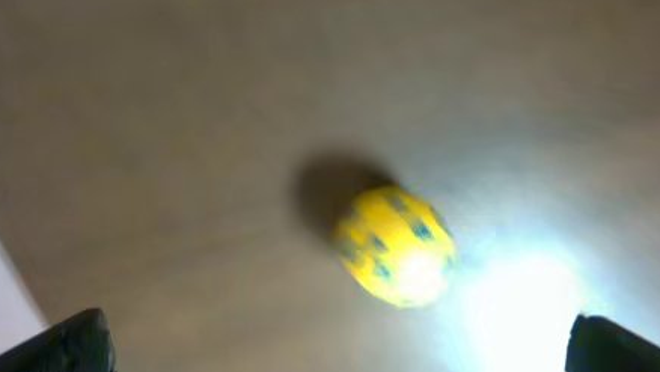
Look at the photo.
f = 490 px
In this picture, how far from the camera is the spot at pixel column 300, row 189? 12.4 in
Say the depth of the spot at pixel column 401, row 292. 10.9 in
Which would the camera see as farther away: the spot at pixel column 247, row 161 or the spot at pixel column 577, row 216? the spot at pixel column 577, row 216
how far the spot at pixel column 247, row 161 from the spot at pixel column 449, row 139 5.3 in
